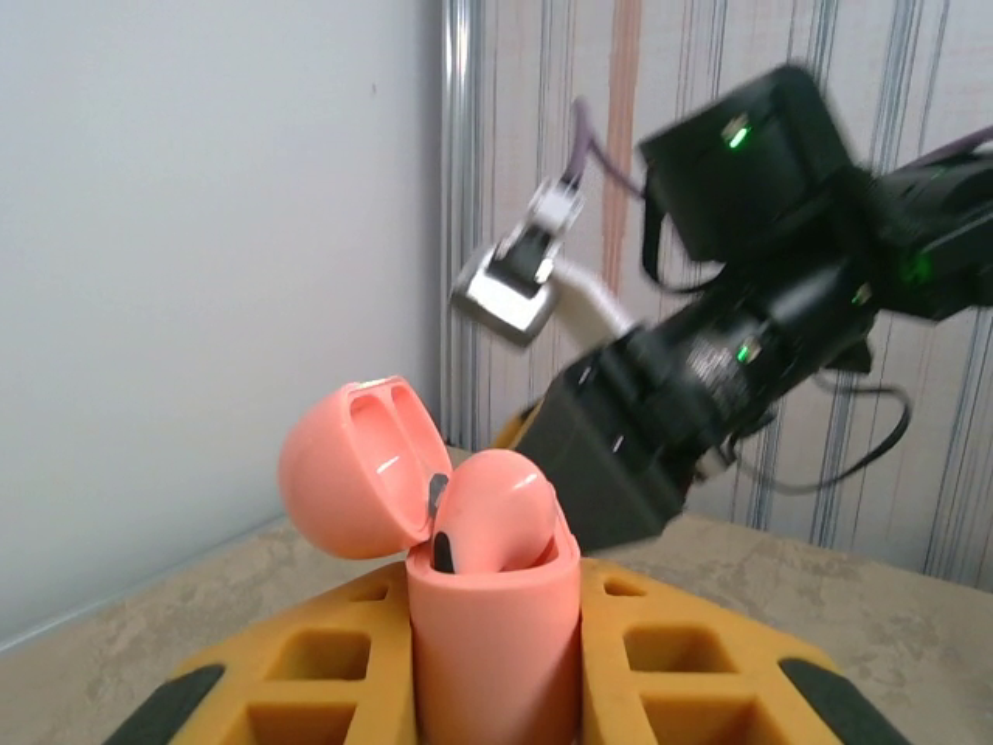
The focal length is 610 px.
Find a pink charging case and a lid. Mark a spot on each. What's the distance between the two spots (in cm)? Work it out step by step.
Pink charging case: at (498, 675), depth ~ 6.5 cm
Lid: at (360, 461), depth ~ 7.1 cm
Difference across the image ~ 2.7 cm
Depth difference = 7.1 - 6.5 = 0.6 cm
Straight-line distance = sqrt(difference across the image**2 + depth difference**2) = sqrt(2.7**2 + 0.6**2) = 2.8 cm
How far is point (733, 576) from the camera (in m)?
0.624
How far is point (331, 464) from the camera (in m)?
0.071
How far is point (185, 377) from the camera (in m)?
0.688
